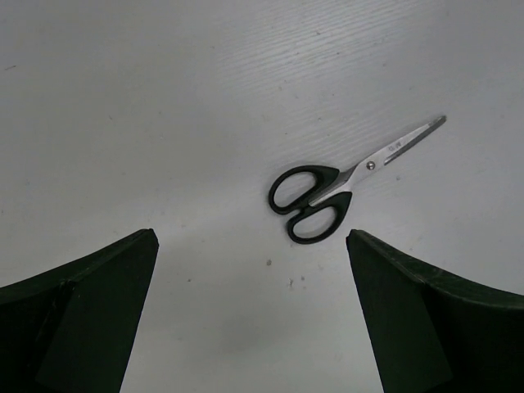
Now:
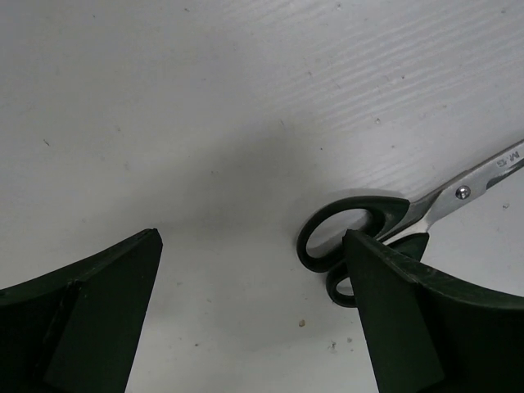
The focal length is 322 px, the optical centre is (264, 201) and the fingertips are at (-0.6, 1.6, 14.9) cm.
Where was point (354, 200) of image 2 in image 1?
[304, 167]
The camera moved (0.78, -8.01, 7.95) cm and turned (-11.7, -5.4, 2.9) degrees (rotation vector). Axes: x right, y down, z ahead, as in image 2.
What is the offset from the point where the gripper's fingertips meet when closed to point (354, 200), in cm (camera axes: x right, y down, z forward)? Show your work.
In image 1: (304, 167)
Lens distortion: small
With the camera's turn undone = (304, 167) rotated by (11.7, 5.4, -2.9) degrees = (334, 94)
Shift in y = 94 - 200 = -106 px
Pixels from centre = 94 - 201 = -107 px
Depth = (focal length · move down - pixels from centre · move ahead) / shift = (322 · (-8.01) - (-107) · 7.95) / (-106) = (-2579.22 - (-850.65)) / (-106) = -1728.57 / (-106) = 16.3 cm
Right of the camera = (x - centre x) · depth / focal length = (354 - 264) · 16.3 / 322 = 4.6 cm
Down from the camera = (y - centre y) · depth / focal length = (200 - 201) · 16.3 / 322 = -0.1 cm
From the fingertips = (right, down, depth) - fingertips = (4.6, -0.1, 16.3) - (-0.6, 1.6, 14.9) = (5.2, -1.7, 1.4) cm
Between the fingers? no
